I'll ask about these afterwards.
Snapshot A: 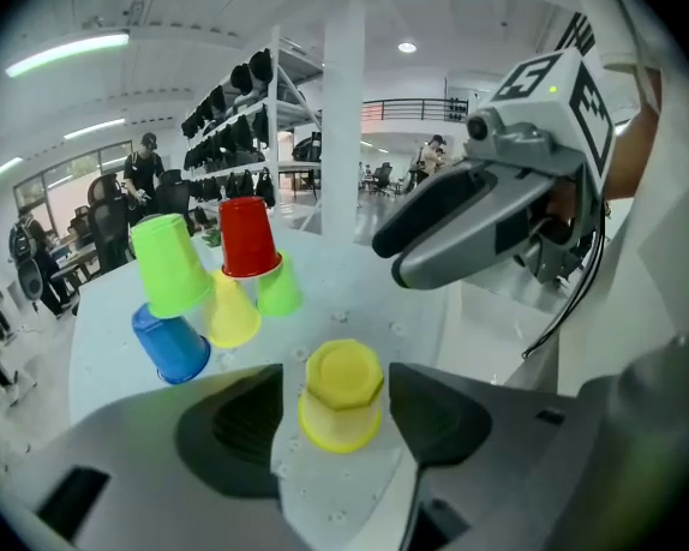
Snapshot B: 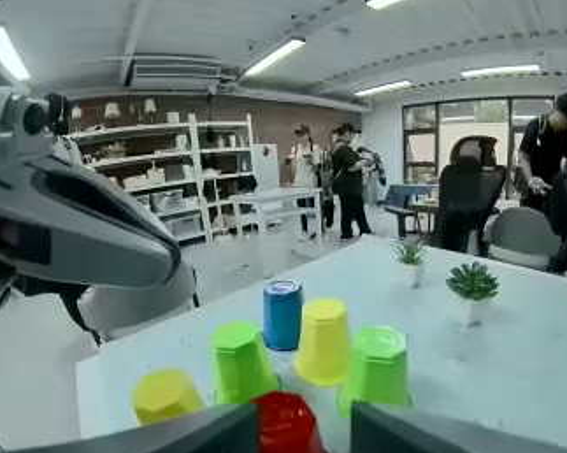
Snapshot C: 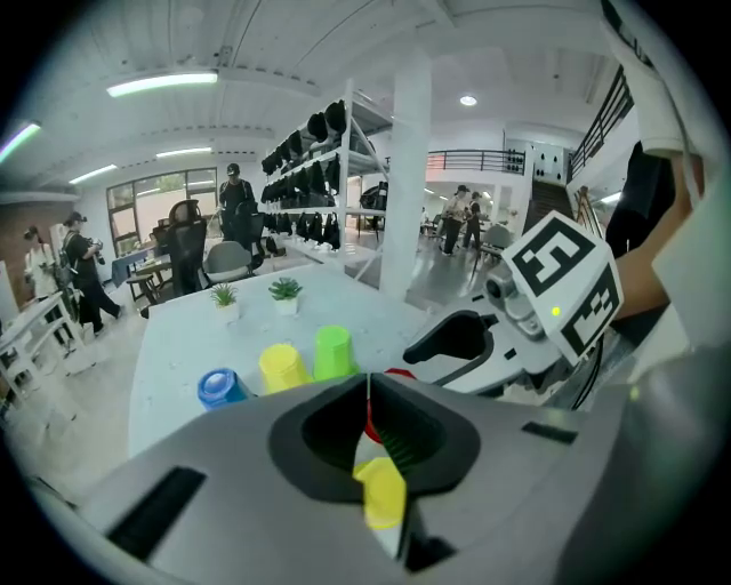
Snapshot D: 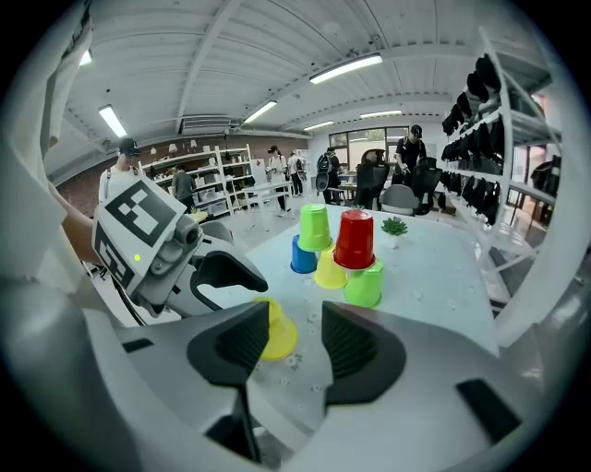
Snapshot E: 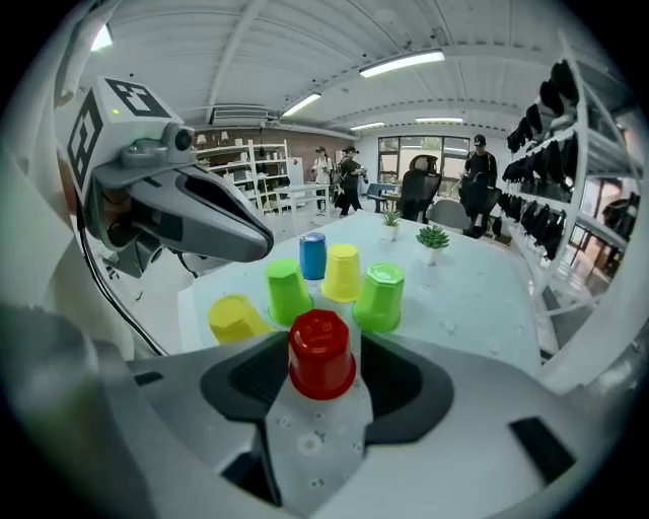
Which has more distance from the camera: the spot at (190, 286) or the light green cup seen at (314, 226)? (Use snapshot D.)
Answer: I think the light green cup seen at (314, 226).
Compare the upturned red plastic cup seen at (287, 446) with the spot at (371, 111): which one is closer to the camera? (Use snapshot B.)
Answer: The nearer one is the upturned red plastic cup seen at (287, 446).
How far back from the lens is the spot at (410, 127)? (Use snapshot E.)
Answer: Estimated at 150.7 in.
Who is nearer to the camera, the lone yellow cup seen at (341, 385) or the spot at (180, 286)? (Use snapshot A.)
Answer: Closer: the lone yellow cup seen at (341, 385)
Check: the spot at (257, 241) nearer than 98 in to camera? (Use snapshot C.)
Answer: yes
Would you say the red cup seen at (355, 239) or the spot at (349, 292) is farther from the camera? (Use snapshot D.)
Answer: The spot at (349, 292) is further.
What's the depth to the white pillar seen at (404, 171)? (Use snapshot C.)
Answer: Roughly 46.1 in from the viewpoint.
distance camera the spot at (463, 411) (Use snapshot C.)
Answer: Close to 2.4 in.
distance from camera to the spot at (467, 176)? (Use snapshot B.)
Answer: The camera is 46.0 in from the spot at (467, 176).
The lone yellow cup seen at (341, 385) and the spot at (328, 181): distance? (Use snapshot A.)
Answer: Roughly 59.5 in in a straight line.
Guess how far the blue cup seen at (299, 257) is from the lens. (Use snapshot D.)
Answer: 12.0 in or so.
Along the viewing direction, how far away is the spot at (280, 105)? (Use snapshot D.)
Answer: About 116.2 in.
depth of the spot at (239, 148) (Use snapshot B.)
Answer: I'd say 174.9 in.
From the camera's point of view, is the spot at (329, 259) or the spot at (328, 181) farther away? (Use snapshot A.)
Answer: My answer is the spot at (328, 181).
